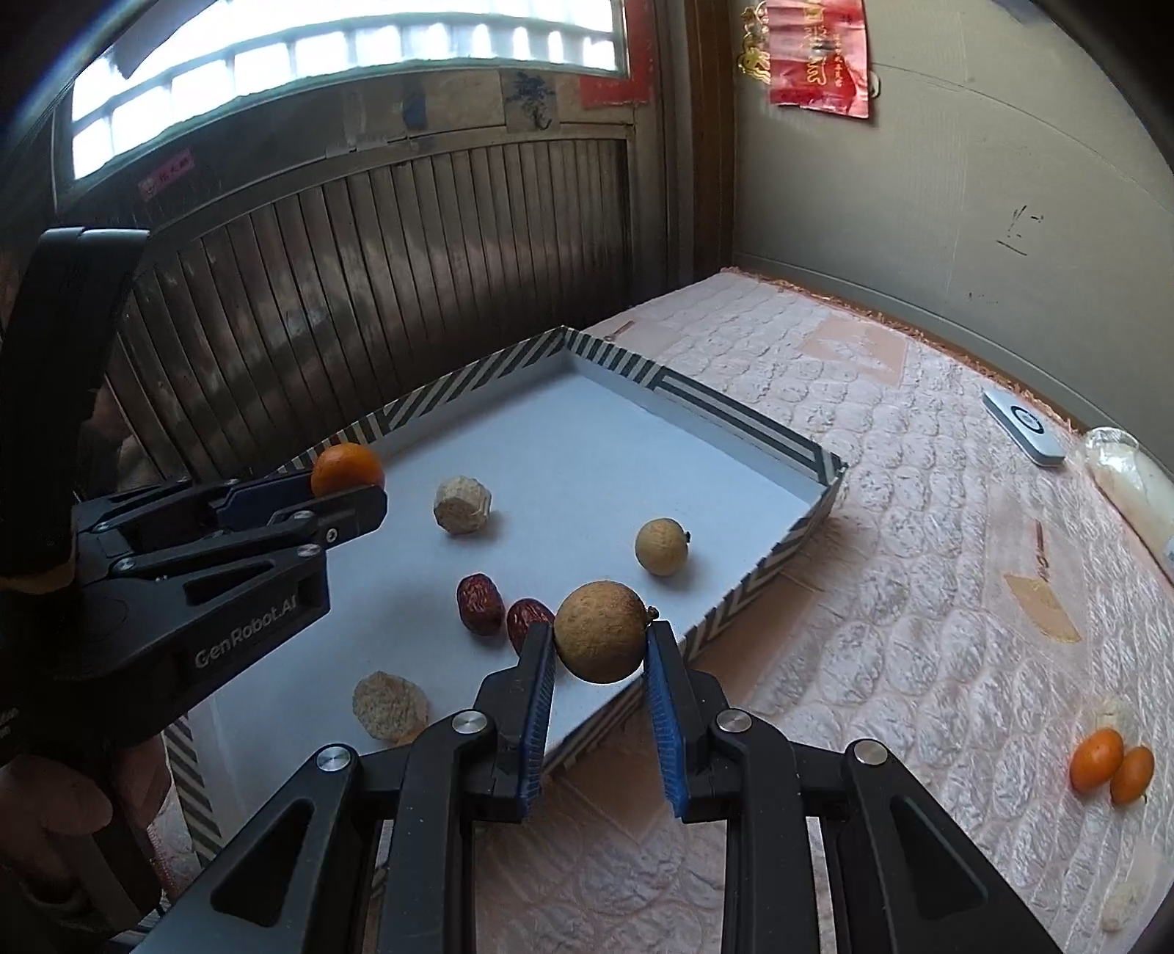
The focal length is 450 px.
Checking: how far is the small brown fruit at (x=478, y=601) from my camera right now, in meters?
The depth is 0.179 m.
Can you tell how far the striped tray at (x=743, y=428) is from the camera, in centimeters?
About 23.6 cm from the camera.
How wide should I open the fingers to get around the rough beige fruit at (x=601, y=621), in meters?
I'd estimate 0.024 m.
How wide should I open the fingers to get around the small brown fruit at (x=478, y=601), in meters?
About 0.019 m.
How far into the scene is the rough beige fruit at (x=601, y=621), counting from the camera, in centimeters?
Maybe 11.2 cm.
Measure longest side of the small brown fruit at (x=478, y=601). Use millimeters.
around 27 mm
